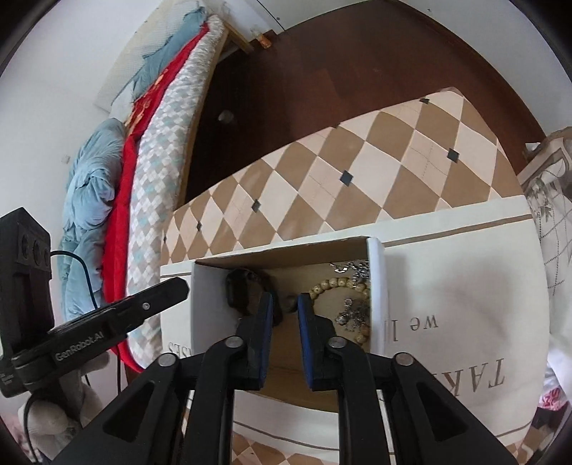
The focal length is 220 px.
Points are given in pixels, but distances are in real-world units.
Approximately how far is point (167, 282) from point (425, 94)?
0.97 metres

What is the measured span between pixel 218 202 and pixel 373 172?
22.6cm

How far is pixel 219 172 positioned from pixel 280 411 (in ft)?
3.62

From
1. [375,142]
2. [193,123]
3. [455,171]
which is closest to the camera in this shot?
[455,171]

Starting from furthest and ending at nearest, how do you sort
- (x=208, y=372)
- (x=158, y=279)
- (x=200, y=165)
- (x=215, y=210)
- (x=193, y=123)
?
(x=200, y=165), (x=193, y=123), (x=158, y=279), (x=215, y=210), (x=208, y=372)

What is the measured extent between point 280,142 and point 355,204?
2.620ft

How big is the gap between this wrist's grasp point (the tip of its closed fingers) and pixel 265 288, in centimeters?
11.1

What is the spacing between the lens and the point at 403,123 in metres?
0.19

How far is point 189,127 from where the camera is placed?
0.60m

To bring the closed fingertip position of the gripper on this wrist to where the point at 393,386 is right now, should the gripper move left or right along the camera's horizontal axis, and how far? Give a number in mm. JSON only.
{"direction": "right", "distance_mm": 36}

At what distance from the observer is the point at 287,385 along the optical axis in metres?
0.17

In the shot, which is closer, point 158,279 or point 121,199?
point 158,279

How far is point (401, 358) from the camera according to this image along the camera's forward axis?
0.210 ft

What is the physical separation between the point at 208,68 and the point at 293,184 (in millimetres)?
951

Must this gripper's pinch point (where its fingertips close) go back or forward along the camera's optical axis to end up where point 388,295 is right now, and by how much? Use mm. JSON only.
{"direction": "forward", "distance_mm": 49}

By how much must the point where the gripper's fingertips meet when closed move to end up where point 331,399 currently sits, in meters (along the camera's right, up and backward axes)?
(0.034, -0.081, -0.004)

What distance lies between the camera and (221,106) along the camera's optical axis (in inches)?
49.85

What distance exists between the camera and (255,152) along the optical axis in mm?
967

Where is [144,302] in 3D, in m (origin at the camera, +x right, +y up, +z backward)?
(-0.095, -0.041, -0.125)

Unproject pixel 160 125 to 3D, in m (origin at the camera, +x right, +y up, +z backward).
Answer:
(-0.413, 0.390, -0.571)

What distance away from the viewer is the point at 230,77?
1.34m

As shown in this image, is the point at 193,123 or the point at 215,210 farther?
the point at 193,123

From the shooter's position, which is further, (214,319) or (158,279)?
(158,279)

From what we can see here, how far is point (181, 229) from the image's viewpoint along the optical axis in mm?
371

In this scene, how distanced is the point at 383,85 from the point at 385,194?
838 millimetres

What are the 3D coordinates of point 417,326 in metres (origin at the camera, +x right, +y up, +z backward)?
(0.116, -0.072, -0.158)

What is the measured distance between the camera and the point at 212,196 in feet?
1.09
